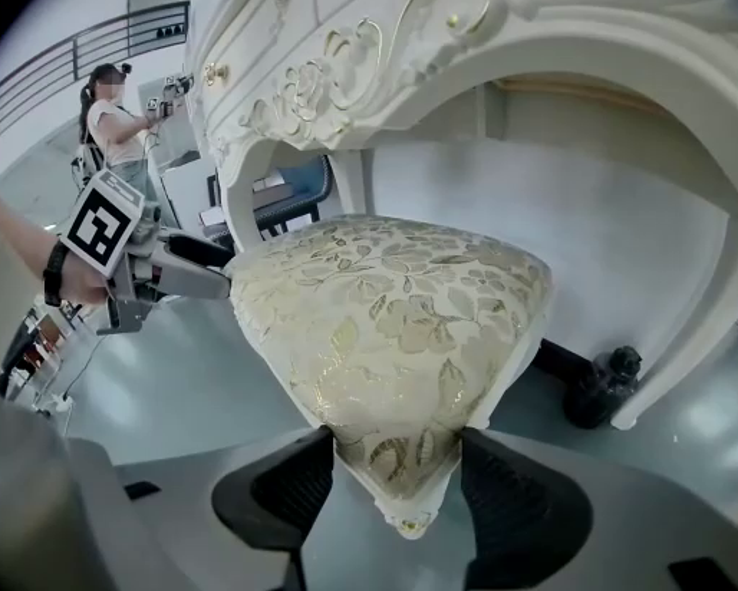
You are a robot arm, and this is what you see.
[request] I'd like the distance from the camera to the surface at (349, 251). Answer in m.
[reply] It's 0.175 m away.
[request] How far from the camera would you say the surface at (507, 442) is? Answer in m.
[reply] Looks like 0.065 m.
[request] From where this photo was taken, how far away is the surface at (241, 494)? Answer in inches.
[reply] It's roughly 1.7 in from the lens.
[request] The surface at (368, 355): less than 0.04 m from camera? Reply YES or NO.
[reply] NO
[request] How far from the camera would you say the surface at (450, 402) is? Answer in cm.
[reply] It's 8.9 cm away.
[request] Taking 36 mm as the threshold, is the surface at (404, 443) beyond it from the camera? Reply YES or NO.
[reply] YES
